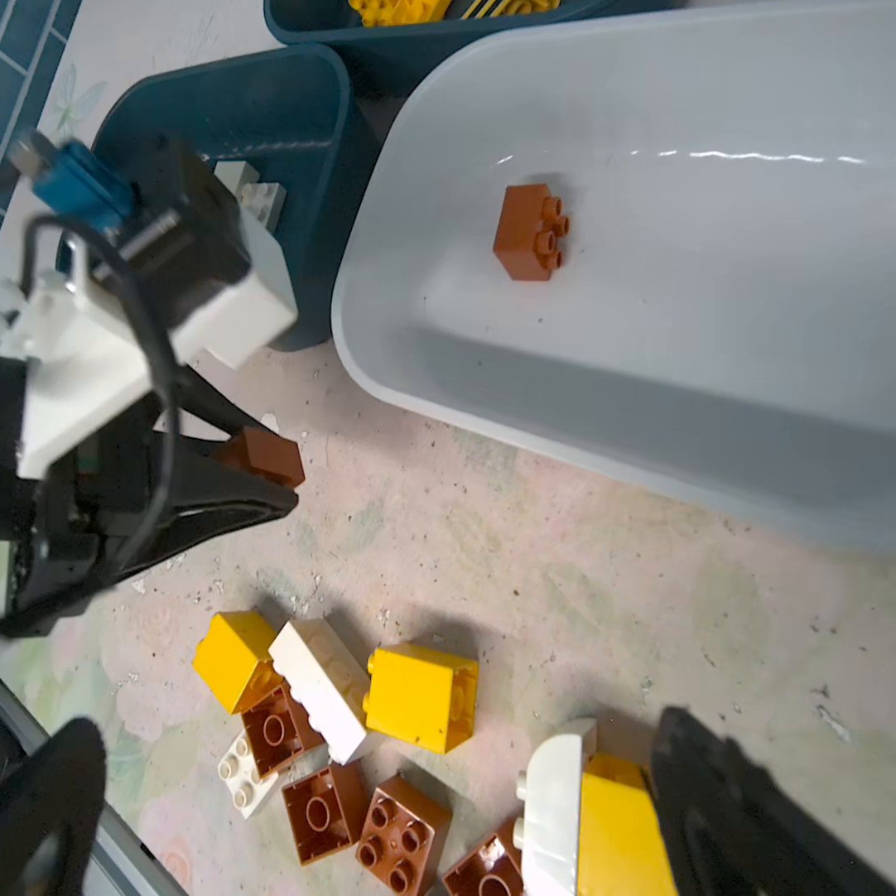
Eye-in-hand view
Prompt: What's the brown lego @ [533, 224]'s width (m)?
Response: 0.03 m

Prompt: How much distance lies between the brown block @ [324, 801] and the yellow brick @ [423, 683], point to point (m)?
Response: 0.08 m

